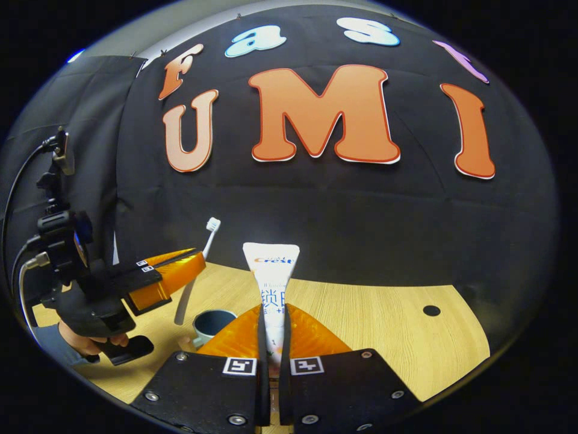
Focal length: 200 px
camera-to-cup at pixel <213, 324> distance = 0.254 meters
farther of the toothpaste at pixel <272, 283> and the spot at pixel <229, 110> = the spot at pixel <229, 110>
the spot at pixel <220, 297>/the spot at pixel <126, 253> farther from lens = the spot at pixel <126, 253>
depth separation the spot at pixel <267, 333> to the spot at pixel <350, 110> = 0.256 meters
